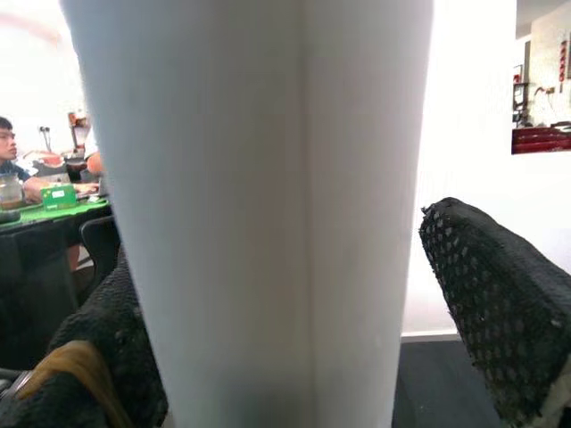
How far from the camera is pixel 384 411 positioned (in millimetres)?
73

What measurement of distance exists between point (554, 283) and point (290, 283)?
4.5 centimetres

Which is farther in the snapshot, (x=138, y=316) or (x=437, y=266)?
(x=437, y=266)

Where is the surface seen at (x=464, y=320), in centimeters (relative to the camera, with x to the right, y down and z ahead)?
(3.7, 2.4, 7.6)

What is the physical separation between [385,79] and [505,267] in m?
0.04

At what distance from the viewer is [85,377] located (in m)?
0.06

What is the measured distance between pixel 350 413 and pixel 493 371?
0.093ft

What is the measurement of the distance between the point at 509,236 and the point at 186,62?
69mm

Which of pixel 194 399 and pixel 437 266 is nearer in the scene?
pixel 194 399

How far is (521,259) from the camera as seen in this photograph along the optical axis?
0.07 metres

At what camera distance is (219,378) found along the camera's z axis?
58 mm

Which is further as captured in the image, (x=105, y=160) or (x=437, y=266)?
(x=437, y=266)

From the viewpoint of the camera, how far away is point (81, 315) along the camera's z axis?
0.200ft

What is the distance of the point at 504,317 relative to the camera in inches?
2.55

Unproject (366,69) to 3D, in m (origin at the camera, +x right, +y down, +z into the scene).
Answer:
(0.010, -0.018, 0.046)

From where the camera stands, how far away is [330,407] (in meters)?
0.06

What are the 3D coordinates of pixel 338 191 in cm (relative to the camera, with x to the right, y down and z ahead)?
(0.7, -0.3, 5.0)

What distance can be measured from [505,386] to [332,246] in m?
0.04

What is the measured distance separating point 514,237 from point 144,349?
0.07 m

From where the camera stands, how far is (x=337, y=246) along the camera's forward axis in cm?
5.4

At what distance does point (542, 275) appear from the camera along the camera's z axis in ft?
0.21
